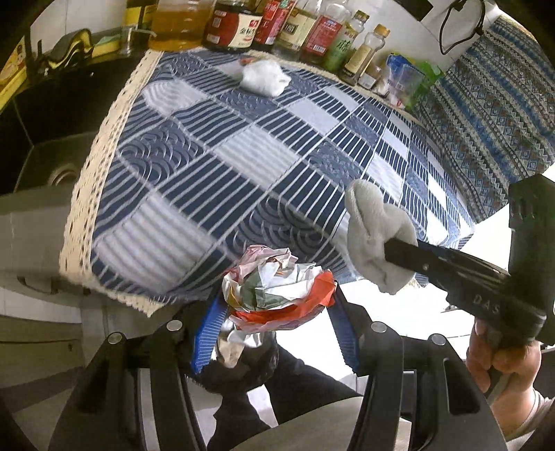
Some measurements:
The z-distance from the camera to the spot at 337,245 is 21 centimetres.
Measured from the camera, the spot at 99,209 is 13 centimetres away.
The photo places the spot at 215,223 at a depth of 17 centimetres.
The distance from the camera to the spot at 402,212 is 14 centimetres.
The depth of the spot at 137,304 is 29 centimetres.
